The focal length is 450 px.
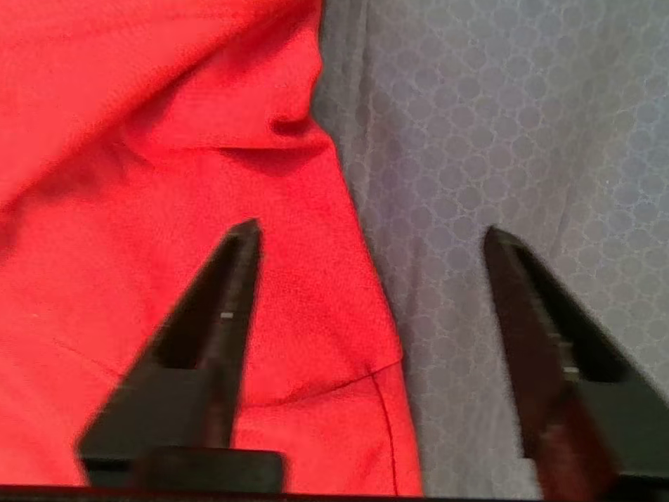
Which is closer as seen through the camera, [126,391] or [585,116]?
[126,391]

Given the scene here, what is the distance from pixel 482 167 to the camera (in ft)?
0.441

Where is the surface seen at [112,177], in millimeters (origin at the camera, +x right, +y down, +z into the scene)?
(-72, -24, 146)

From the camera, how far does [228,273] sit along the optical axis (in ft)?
0.307

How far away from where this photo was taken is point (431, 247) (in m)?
0.139

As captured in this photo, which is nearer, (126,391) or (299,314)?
(126,391)

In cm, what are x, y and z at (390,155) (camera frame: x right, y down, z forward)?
(1.7, -3.0, 14.2)

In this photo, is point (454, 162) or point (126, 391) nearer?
point (126, 391)

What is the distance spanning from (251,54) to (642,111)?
121 mm

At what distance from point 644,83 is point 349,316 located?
0.116 meters

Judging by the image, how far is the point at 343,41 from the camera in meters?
0.141

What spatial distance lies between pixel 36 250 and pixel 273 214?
8.0cm

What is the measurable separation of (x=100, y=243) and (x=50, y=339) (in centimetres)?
3.9

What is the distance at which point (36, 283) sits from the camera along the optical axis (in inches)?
5.84

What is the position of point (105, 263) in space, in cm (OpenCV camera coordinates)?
(-7.5, 0.4, 14.7)

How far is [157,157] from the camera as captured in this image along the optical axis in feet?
0.472

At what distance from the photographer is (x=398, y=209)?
14.3 centimetres

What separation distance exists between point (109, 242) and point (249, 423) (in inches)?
2.89

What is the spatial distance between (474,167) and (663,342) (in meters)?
0.089

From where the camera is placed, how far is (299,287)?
140 mm

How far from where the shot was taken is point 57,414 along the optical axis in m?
0.159
